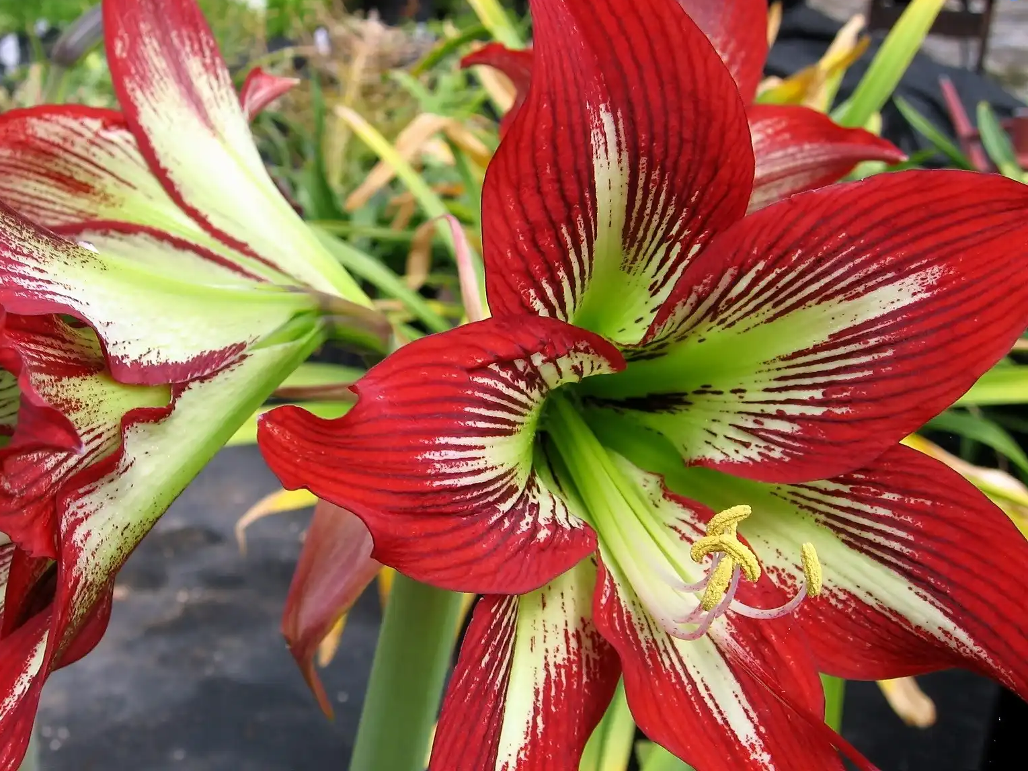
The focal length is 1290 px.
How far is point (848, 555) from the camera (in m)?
0.24
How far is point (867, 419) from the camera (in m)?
0.23
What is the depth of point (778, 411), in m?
0.24
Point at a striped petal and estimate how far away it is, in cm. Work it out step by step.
Pixel: (451, 455)
Edges: (286, 486), (619, 368)
Size in pixels = sqrt((619 - 286)^2 + (486 - 368)^2) = 353 px
True size: about 6.2 cm
Distance from the camera = focal length * true size / size in pixels = 1290 * 6.2 / 353 = 22.7 cm
